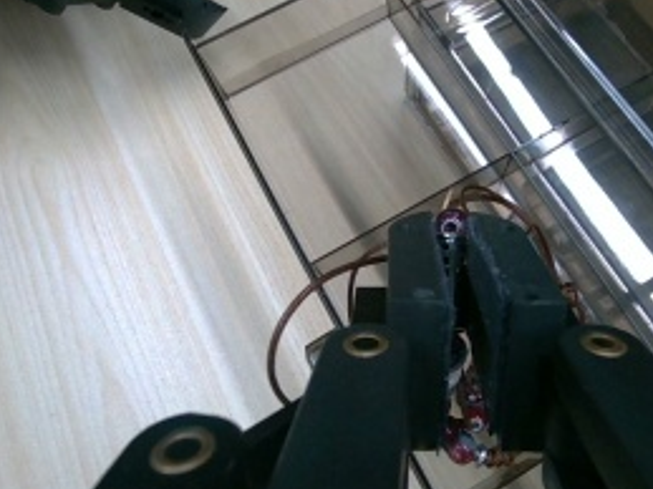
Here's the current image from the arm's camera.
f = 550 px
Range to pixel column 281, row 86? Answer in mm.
The depth is 270 mm.
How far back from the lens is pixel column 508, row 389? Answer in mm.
Pixel column 508, row 389 sits about 77 mm away.
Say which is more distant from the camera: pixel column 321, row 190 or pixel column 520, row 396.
Looks like pixel column 321, row 190.
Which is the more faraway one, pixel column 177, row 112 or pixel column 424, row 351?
Pixel column 177, row 112 sits farther back.
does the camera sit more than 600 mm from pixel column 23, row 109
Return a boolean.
False
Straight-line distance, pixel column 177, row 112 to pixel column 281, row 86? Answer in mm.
I'd say 50 mm.
